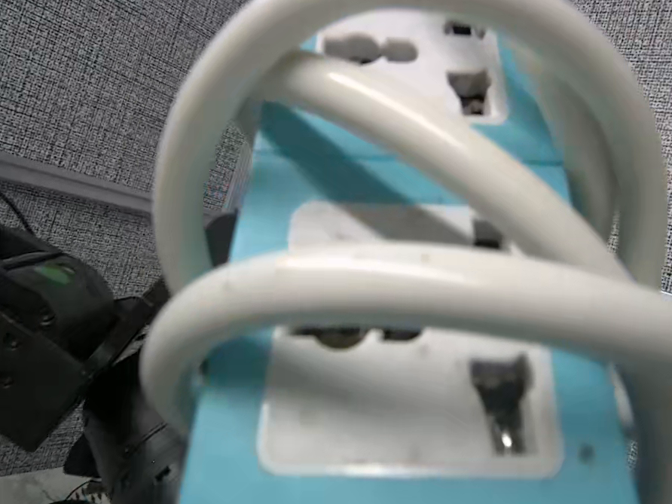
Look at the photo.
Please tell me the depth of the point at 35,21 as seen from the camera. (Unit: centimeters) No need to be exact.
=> In this image, the depth of the point at 35,21 is roughly 75 centimeters.
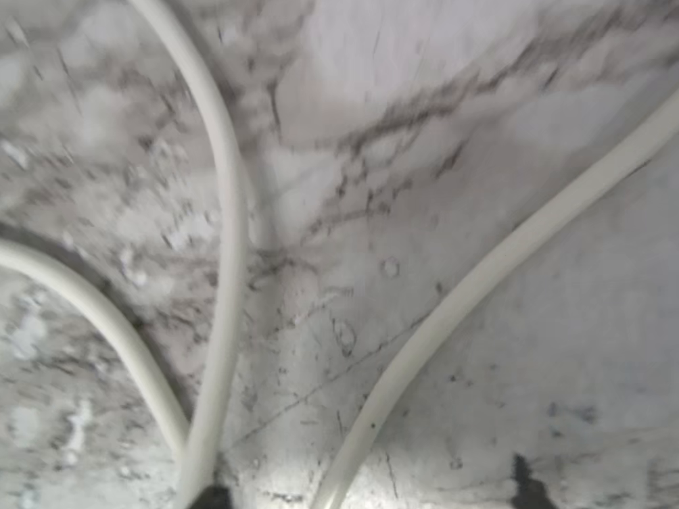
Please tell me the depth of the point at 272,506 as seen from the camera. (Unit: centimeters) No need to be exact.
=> In this image, the depth of the point at 272,506 is roughly 14 centimeters.
